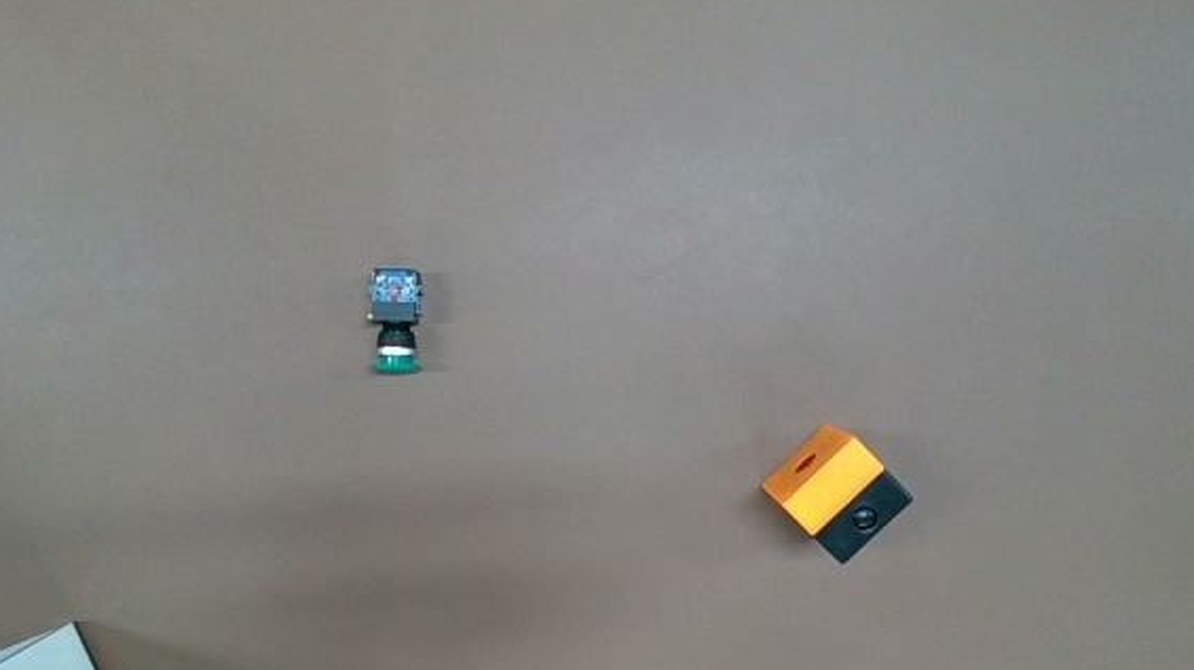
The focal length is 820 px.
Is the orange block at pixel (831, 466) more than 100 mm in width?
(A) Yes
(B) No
B
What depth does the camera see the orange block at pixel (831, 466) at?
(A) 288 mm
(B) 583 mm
B
